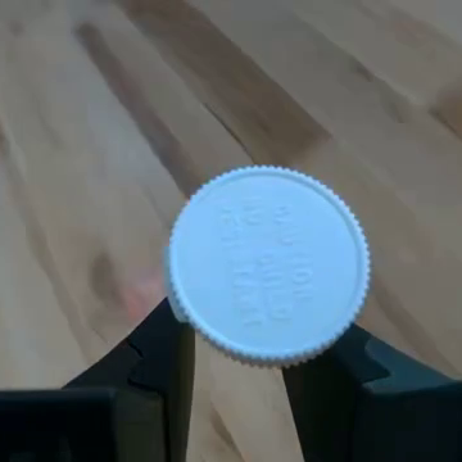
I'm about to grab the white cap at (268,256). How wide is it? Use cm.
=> 3.1 cm
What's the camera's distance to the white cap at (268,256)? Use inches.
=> 2.6 in
